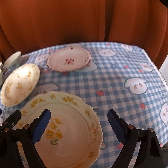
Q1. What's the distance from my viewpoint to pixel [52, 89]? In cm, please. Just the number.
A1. 24.0

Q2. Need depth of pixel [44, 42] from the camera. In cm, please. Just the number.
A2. 38.9

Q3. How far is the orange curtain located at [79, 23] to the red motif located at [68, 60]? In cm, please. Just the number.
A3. 22.8

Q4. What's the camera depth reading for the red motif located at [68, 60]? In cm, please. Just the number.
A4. 31.9

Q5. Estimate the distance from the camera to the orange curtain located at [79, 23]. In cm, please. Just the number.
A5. 33.0

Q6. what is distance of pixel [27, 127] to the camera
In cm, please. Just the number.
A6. 6.0

